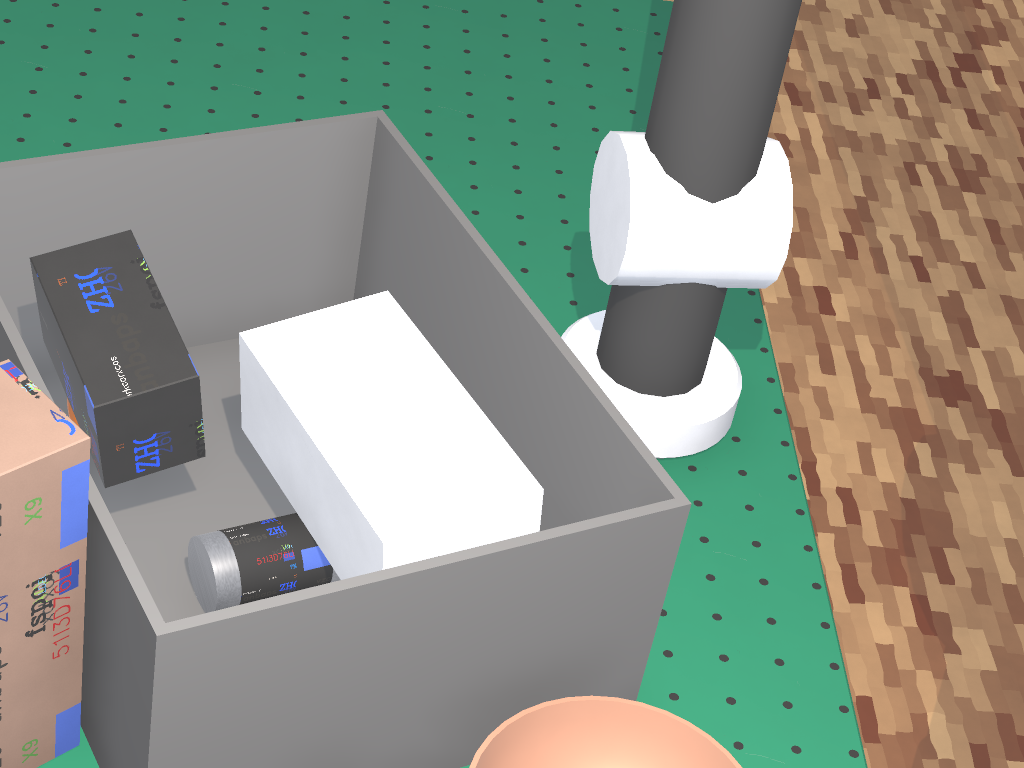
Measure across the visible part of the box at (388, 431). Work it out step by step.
Real size: about 12.6 cm
Edge pixels: (287, 498), (461, 384)
Size in the image = sqrt((461 - 287)^2 + (498 - 384)^2) = 208 px
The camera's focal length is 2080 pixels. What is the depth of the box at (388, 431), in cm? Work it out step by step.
Depth = focal length * real size / size in the image = 2080 * 12.6 / 208 = 126.0 cm
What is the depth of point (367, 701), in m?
1.089
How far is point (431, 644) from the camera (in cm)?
108.4
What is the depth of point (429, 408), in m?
1.196
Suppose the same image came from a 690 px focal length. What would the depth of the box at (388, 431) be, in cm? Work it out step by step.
Depth = focal length * real size / size in the image = 690 * 12.6 / 208 = 41.8 cm
